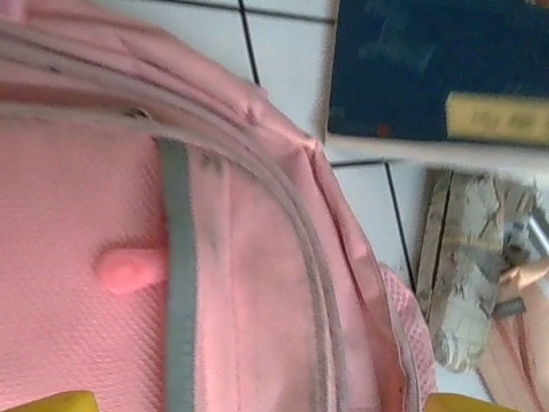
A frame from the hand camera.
What depth does the camera see the spot at (145, 238) at?
It's about 17.1 centimetres away.
Camera distance of the spot at (3, 163)?
Somewhere near 15.2 centimetres.
Depth of the spot at (106, 172) from the viewer?
Roughly 16.8 centimetres.
